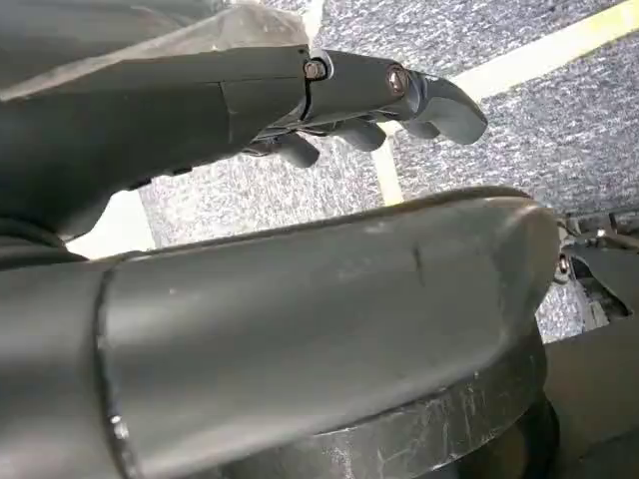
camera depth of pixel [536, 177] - 58 centimetres
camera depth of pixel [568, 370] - 16 centimetres
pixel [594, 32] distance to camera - 48 centimetres
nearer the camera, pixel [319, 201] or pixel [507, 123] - Pixel [507, 123]
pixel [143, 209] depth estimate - 157 centimetres
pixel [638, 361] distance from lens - 15 centimetres
